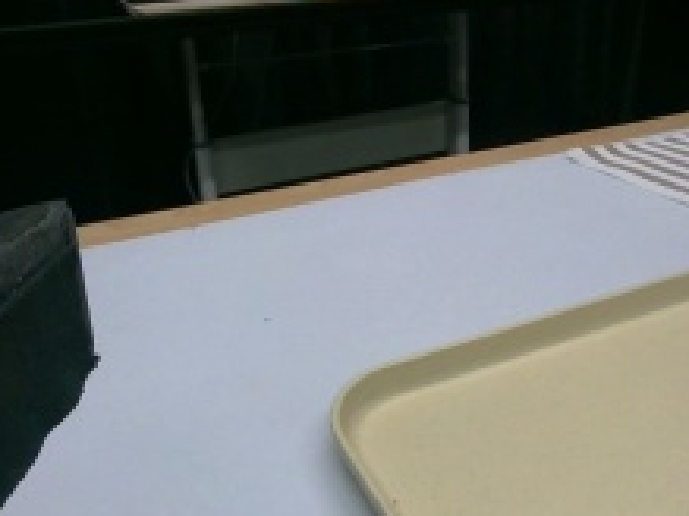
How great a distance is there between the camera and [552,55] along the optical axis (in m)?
2.028

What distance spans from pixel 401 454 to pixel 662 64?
1.358 metres

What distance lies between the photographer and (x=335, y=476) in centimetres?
24.6

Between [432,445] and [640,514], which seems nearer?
[640,514]

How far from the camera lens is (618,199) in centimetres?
46.2

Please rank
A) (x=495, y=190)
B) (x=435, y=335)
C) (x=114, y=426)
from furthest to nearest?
(x=495, y=190), (x=435, y=335), (x=114, y=426)

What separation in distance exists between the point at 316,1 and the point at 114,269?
94.3cm

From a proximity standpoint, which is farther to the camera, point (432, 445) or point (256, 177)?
point (256, 177)

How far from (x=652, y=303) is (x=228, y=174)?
5.260 feet

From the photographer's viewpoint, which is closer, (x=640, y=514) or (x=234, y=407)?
(x=640, y=514)

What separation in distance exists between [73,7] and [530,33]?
1247 mm

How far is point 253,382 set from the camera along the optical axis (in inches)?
11.90

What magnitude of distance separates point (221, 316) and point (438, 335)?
114 mm

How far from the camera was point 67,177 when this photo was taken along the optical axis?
177.7 centimetres

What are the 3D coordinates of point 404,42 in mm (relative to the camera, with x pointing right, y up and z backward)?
(167, 597, -1881)

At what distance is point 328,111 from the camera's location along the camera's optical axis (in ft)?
6.289

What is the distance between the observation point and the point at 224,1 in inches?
52.61

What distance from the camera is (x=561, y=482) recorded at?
0.228 m

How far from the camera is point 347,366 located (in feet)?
1.011

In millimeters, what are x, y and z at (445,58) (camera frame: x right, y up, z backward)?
(285, 563, -1907)

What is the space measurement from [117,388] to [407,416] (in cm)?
13.0

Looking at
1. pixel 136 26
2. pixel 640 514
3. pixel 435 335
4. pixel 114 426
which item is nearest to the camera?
pixel 640 514

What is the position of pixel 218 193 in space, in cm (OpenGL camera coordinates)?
(-33.4, 17.3, -184.6)
